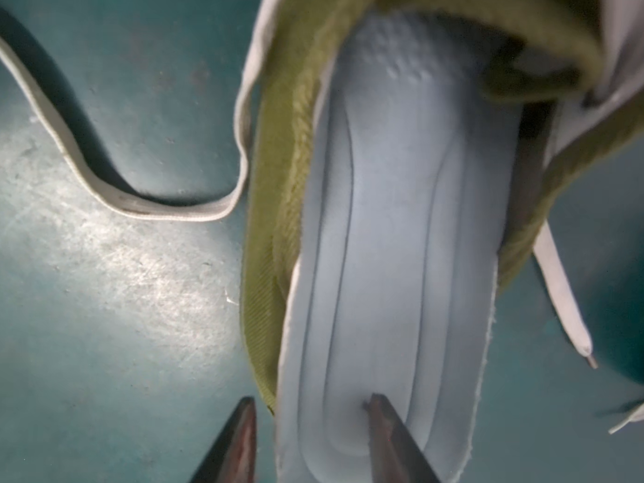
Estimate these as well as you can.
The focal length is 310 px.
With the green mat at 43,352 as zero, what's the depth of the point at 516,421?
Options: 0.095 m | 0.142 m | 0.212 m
0.095 m
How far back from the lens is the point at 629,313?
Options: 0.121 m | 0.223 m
0.223 m
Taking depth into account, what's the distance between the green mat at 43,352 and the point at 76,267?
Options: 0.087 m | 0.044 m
0.044 m
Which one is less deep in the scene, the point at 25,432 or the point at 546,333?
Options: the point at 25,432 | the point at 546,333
the point at 25,432
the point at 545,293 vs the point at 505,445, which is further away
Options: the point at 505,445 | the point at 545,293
the point at 505,445
